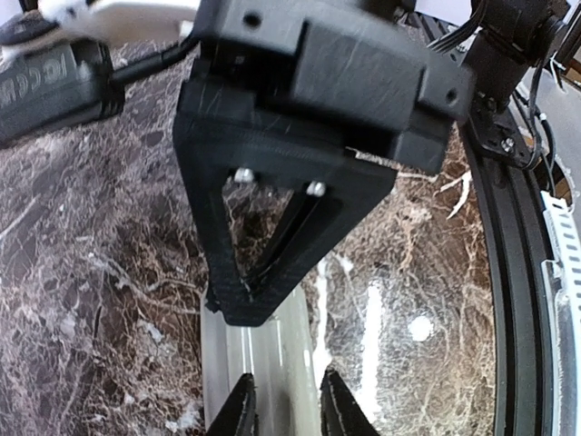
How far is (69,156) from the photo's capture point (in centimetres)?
18.7

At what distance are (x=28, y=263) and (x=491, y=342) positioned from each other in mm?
286

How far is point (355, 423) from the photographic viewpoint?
2.39 inches

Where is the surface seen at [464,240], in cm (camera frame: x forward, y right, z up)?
(18.2, 12.0, -1.4)

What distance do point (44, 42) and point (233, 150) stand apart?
67mm

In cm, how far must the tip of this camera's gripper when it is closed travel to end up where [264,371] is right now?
3.2

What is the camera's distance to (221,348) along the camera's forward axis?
0.408ft

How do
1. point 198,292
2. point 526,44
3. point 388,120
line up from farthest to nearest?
point 526,44, point 198,292, point 388,120

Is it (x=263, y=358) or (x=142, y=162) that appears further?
(x=142, y=162)

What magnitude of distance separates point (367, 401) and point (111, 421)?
12.6 centimetres

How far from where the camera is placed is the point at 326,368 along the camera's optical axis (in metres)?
0.139

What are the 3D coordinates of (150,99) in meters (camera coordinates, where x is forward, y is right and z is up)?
(0.220, -0.105, 0.095)

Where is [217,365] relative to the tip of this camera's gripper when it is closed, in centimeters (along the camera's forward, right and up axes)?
(2.9, -3.0, -0.8)

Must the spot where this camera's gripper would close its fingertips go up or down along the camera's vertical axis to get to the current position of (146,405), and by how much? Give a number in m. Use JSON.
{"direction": "down", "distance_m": 0.035}

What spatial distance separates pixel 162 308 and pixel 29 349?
8.7 cm

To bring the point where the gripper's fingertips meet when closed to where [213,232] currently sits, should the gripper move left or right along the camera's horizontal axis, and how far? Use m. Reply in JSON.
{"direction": "left", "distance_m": 0.023}

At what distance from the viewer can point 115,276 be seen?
0.150 meters

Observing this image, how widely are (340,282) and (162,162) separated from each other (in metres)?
0.133

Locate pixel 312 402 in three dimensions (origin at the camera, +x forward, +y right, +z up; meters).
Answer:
(0.123, 0.013, -0.082)

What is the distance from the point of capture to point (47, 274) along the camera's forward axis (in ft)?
0.475

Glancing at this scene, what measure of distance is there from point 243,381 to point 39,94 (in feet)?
0.332

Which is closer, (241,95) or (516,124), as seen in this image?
(241,95)

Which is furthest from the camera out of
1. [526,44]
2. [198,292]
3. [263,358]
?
[526,44]

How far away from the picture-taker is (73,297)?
0.141 metres

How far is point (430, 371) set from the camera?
0.140 m

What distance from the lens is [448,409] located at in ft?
0.424

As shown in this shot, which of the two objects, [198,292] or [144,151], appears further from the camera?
[144,151]
